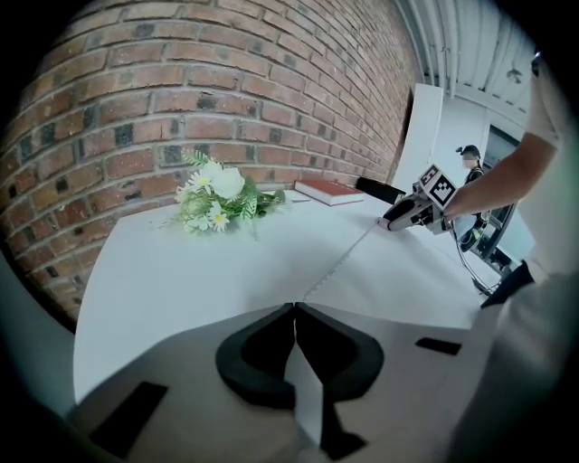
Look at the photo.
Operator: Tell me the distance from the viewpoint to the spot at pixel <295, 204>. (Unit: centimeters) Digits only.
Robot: 35.2
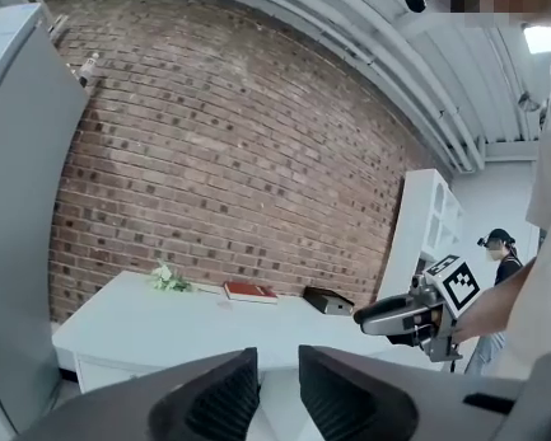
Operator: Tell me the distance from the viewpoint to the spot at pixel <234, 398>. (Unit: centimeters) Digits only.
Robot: 6.5
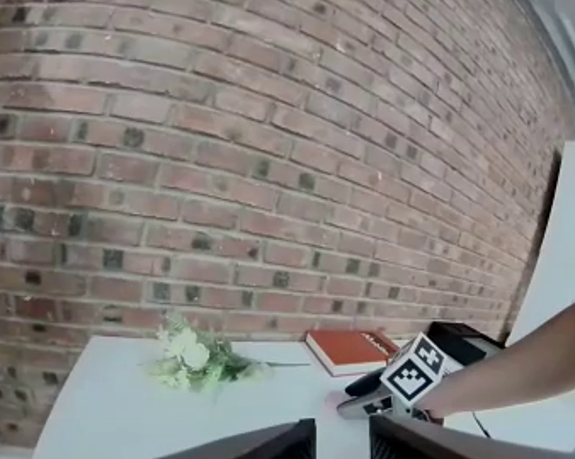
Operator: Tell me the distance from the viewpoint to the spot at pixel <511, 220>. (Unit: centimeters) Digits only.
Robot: 90.4
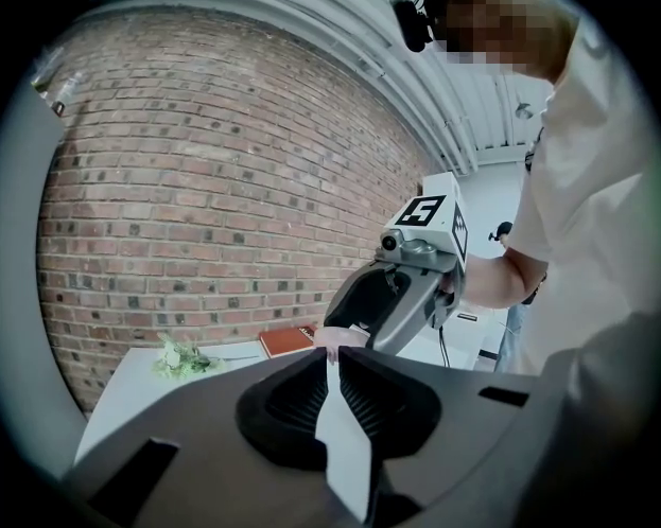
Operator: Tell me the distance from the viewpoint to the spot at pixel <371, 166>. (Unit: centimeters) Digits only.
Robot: 90.4
